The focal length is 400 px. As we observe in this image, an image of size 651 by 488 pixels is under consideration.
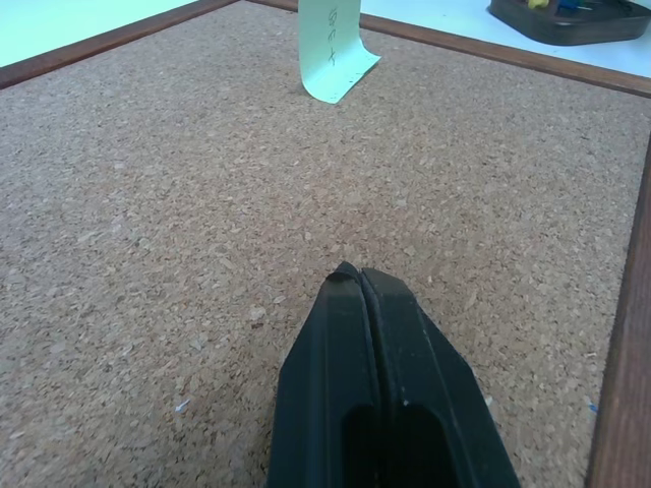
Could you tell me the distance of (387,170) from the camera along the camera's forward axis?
0.145 metres

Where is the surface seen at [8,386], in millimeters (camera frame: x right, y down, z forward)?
(-71, 31, 89)

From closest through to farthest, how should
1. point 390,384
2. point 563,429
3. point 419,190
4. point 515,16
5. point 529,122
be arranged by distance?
point 390,384 < point 563,429 < point 419,190 < point 529,122 < point 515,16

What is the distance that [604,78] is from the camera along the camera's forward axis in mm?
198

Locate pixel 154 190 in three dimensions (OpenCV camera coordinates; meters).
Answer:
(-0.058, -0.019, 0.135)

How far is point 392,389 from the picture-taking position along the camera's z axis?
0.061 meters

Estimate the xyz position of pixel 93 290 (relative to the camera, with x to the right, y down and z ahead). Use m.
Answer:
(-0.063, 0.012, 0.107)

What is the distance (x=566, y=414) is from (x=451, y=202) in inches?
2.79

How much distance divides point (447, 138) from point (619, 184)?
6.4 centimetres

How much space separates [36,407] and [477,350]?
10.1 cm

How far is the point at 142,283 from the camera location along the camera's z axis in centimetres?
10.9

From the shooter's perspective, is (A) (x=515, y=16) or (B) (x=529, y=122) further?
(A) (x=515, y=16)

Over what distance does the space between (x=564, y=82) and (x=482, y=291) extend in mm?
150

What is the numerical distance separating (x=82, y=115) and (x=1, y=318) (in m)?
0.104

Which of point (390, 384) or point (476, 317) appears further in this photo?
point (476, 317)

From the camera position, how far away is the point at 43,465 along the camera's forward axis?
7.9 centimetres

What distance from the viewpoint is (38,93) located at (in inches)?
7.20

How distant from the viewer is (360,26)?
9.66 inches

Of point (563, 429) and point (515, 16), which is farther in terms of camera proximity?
point (515, 16)

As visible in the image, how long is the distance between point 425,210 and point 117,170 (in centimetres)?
11.0

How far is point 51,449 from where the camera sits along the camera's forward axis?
0.264 feet

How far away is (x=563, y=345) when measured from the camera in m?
0.099

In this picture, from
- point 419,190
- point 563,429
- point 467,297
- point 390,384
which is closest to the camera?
point 390,384
